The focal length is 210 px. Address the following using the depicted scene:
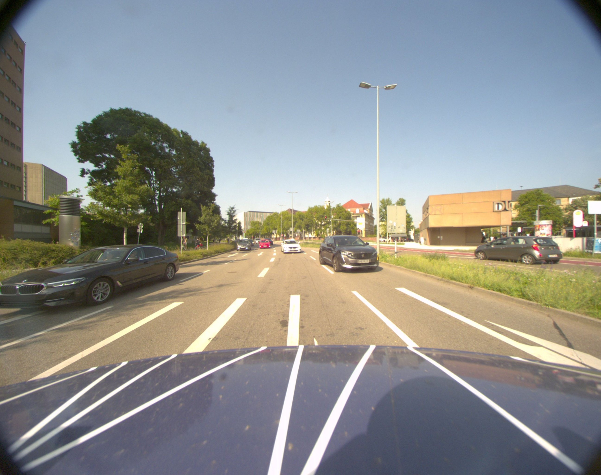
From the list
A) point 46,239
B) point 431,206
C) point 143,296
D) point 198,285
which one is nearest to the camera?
point 143,296

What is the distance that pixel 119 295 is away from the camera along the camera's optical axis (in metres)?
6.06

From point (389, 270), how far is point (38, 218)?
3320 cm

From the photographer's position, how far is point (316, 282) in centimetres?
784

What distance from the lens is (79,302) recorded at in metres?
4.79

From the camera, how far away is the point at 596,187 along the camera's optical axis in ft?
189

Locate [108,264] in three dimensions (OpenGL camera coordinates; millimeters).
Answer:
(-6458, -819, -7066)

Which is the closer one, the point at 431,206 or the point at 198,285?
the point at 198,285

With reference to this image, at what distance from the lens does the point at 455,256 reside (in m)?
17.2

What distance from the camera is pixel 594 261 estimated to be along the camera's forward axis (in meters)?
11.7

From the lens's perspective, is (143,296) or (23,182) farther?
(23,182)

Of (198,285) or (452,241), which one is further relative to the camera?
(452,241)

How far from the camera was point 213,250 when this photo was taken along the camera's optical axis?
75.9 ft

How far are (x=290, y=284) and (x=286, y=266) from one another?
4.68 metres

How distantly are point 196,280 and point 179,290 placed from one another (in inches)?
68.5

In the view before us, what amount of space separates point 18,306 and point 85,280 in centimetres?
111

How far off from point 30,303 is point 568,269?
18757mm

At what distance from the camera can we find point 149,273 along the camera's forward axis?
23.5 feet

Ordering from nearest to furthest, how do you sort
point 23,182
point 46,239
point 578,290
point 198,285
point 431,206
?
point 578,290 → point 198,285 → point 46,239 → point 431,206 → point 23,182

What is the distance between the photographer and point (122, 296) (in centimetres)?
651

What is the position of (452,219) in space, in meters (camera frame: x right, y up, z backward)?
(21.41, 2.92, -30.04)

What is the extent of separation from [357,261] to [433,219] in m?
27.9

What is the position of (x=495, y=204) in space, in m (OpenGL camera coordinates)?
(25.66, 4.68, -27.91)
